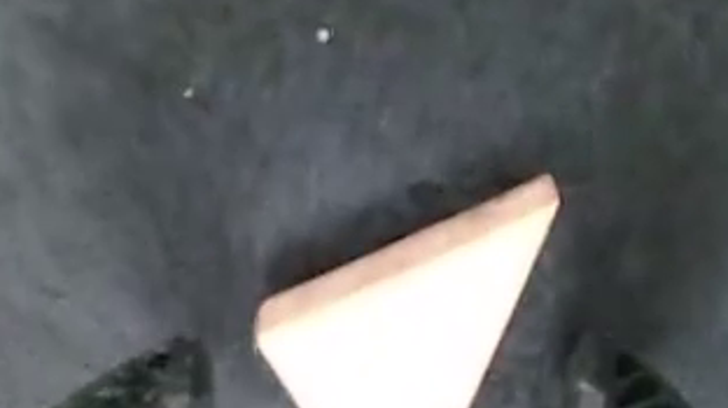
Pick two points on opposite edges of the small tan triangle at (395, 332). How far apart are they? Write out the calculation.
Physical size ~ 2.3 cm
Opposite edges: (295, 287), (484, 372)
Apparent size = sqrt((484 - 295)**2 + (372 - 287)**2) = 207 px
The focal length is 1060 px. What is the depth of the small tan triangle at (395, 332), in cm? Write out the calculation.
Distance from the camera = focal length * physical size / apparent size = 1060 * 2.3 / 207 = 11.8 cm
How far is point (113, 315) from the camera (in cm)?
12.3
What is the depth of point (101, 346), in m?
0.125
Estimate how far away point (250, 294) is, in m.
0.120
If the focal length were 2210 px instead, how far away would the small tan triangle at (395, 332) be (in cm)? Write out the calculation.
Distance from the camera = focal length * physical size / apparent size = 2210 * 2.3 / 207 = 24.6 cm
